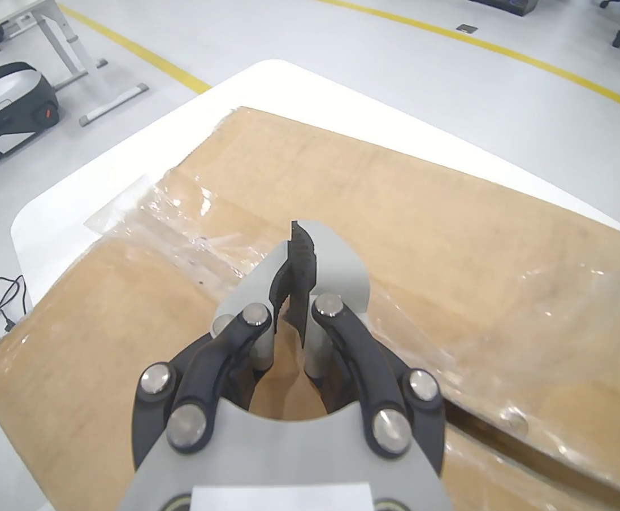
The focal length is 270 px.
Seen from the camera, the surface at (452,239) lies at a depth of 5.3 inches.
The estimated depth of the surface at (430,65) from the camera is 60.9 inches.
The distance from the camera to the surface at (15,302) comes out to 37.6 inches.
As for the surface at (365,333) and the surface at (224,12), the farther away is the surface at (224,12).
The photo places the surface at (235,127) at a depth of 7.6 inches.
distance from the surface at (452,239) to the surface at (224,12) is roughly 115.6 inches
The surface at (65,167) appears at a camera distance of 50.9 inches.
